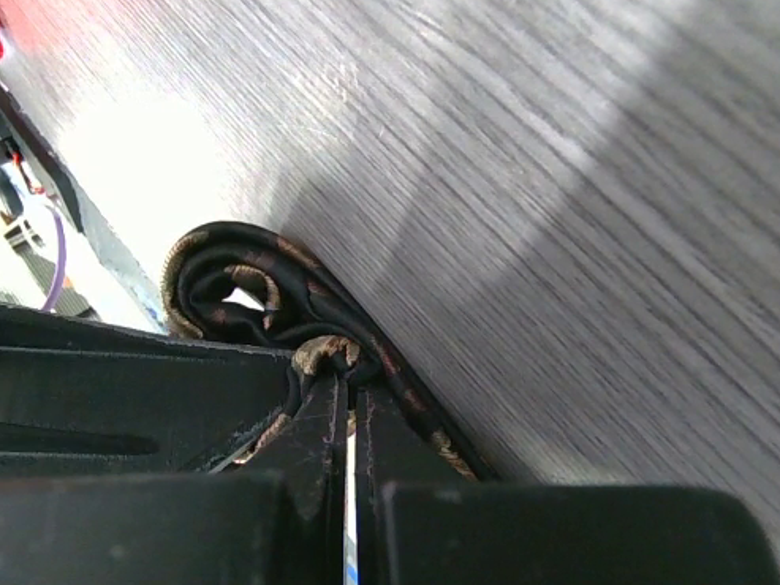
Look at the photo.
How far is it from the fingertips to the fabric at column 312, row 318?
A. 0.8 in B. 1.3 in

A

